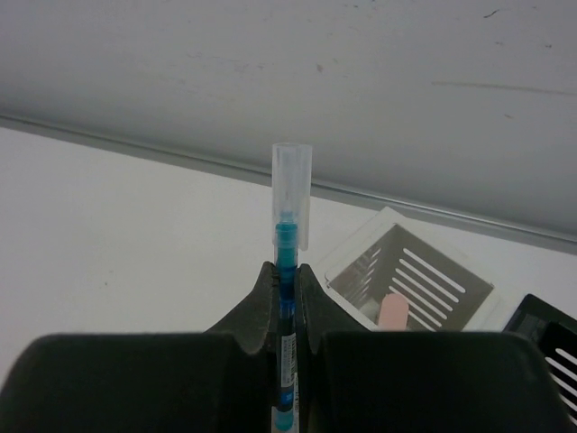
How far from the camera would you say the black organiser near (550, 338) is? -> 0.208 m.
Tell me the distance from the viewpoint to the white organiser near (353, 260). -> 0.232 m.
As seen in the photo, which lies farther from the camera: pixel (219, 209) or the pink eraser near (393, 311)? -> Pixel (219, 209).
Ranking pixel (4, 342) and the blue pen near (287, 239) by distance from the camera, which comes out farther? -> Pixel (4, 342).
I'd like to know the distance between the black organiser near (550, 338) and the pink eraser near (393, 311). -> 0.101 m.
